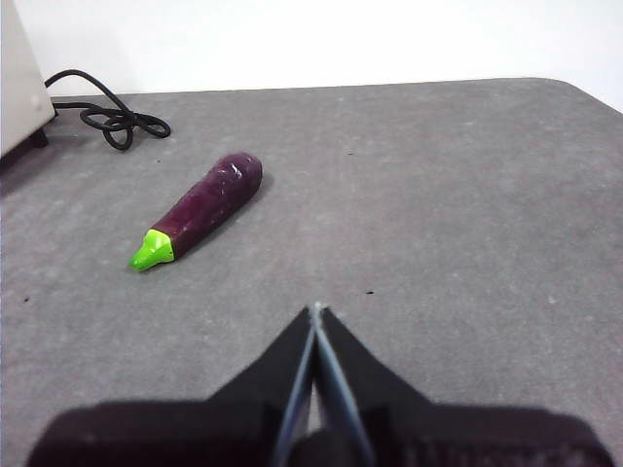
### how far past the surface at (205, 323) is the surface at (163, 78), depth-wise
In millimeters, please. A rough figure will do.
It's 454 mm farther away.

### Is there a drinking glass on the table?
No, there is no drinking glass on the table.

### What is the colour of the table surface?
The table surface is grey.

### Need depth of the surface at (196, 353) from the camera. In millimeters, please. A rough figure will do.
270 mm, roughly.

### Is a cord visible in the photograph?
Yes, a cord is visible.

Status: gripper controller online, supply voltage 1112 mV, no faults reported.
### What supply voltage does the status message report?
1112 mV

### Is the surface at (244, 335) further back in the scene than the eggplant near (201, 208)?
nope

